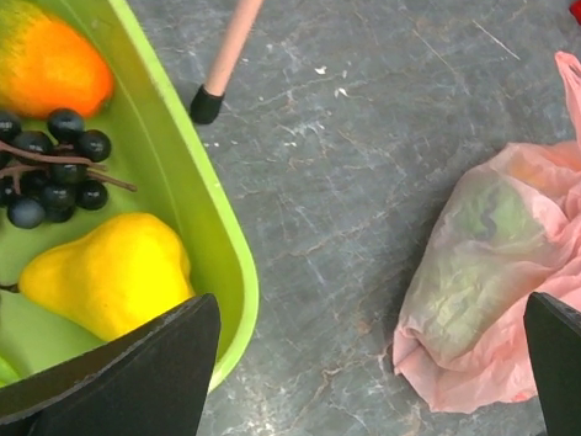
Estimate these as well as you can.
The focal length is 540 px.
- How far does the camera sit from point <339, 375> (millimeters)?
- 386 millimeters
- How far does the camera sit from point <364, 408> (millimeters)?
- 387 millimeters
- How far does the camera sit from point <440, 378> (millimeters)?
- 382 millimeters
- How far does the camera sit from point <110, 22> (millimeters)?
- 321 millimeters
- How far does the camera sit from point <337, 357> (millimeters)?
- 389 millimeters
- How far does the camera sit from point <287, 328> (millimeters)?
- 382 millimeters
